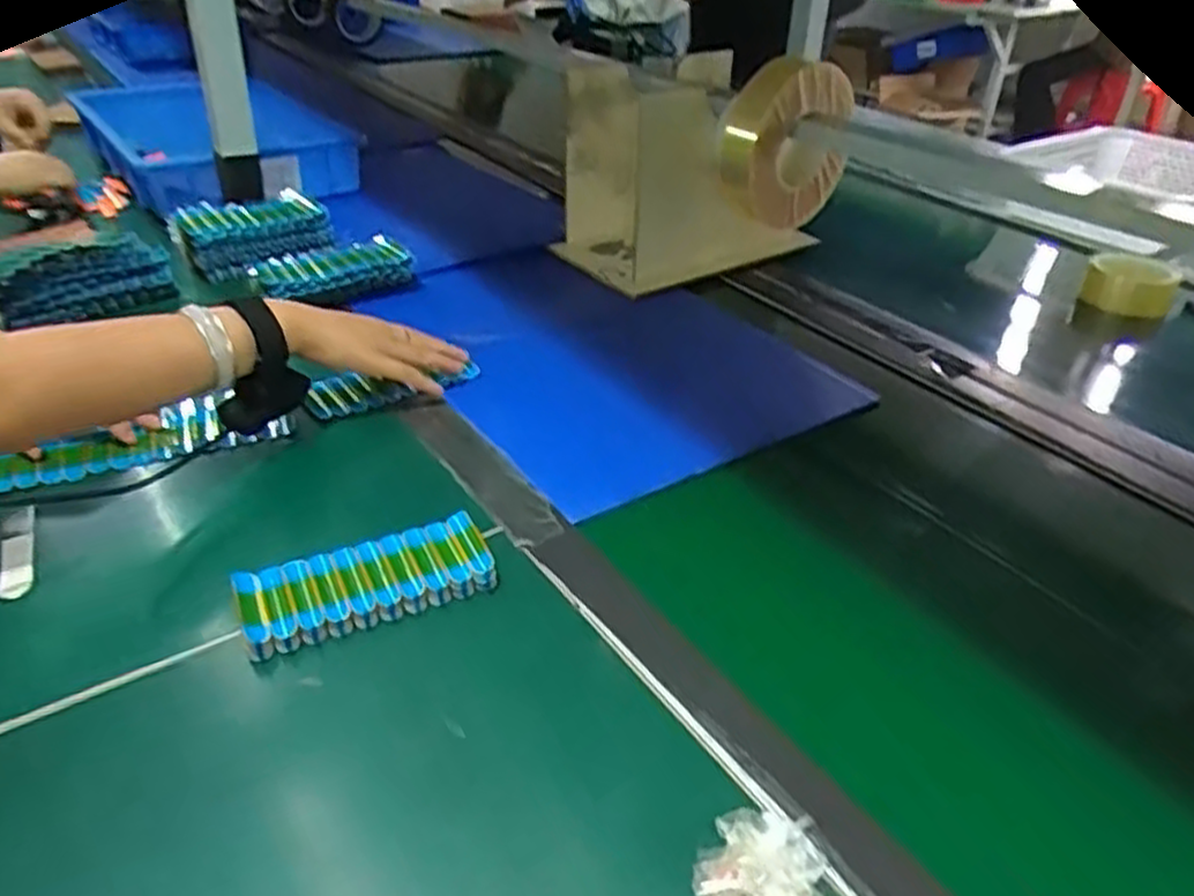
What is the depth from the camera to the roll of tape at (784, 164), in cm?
91.4
